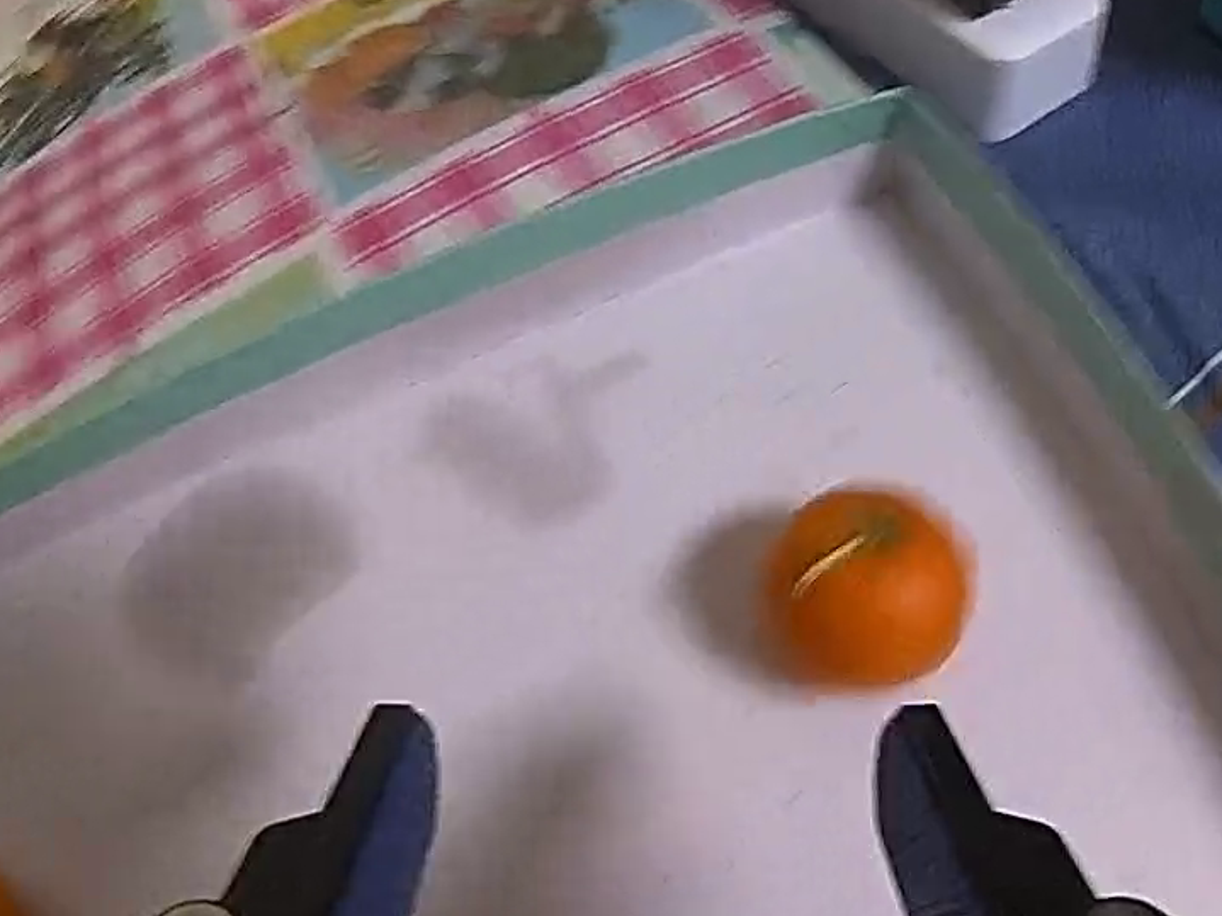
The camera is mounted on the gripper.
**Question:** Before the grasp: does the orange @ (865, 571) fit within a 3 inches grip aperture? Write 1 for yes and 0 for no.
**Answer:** 1

